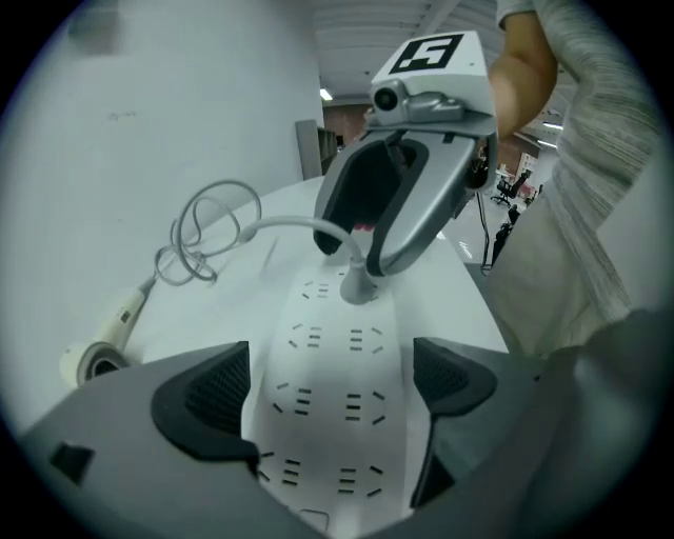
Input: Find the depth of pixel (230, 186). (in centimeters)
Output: 40
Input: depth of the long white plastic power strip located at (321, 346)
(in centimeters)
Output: 10
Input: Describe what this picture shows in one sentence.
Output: A fisheye view over a white table shows a white power strip between gripper jaws, with another grey gripper held by a person near a plug at its far end and a coiled cable off to the left.
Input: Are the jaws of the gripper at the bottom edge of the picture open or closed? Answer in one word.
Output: Open
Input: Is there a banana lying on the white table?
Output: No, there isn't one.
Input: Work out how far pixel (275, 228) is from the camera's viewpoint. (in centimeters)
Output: 28
